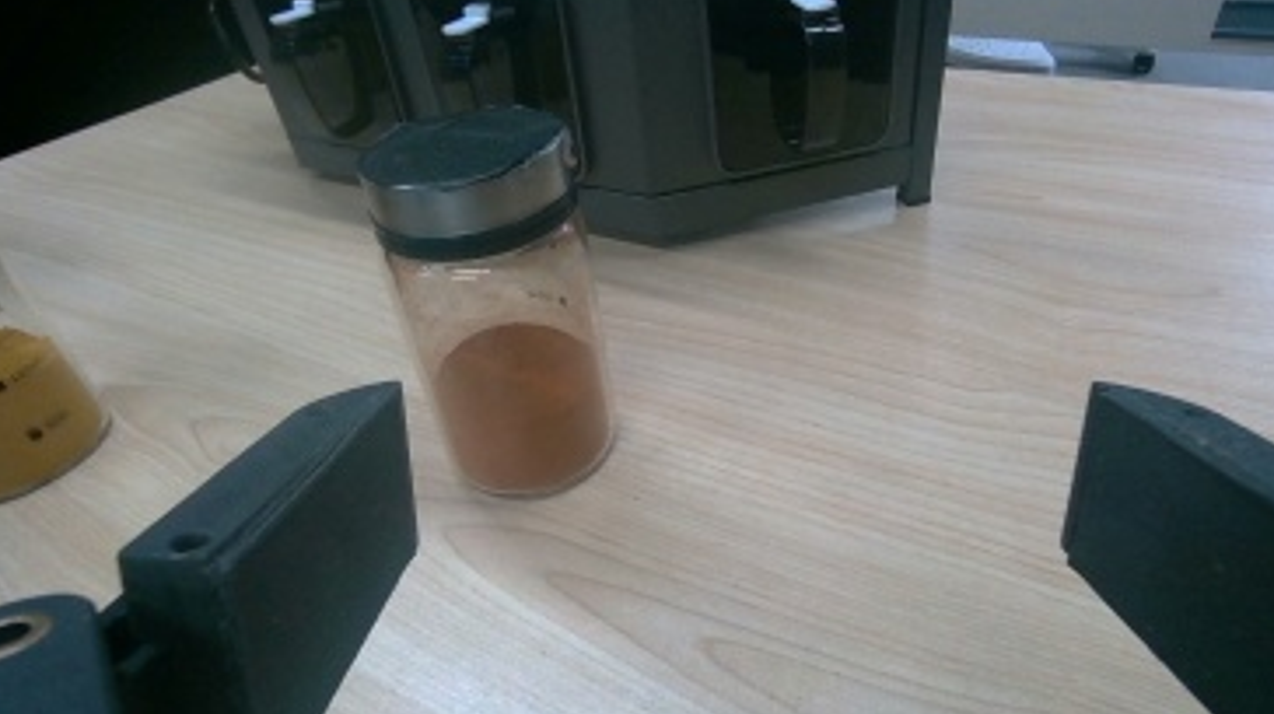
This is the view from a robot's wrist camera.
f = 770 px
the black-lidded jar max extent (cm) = 11.3
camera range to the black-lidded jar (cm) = 20.2
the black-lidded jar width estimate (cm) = 5.3
